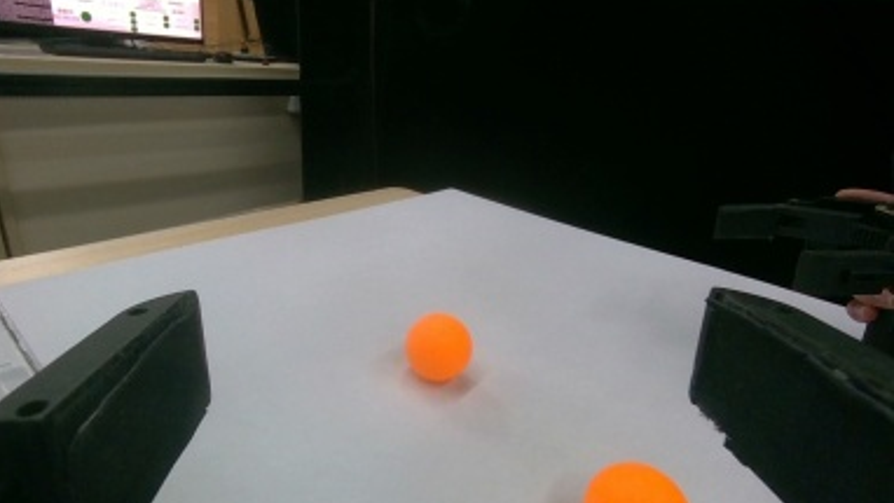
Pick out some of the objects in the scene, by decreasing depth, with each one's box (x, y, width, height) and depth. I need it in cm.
- black keyboard: [40, 40, 168, 23]; 142.2 cm
- orange ball: [405, 313, 68, 71]; 28.9 cm

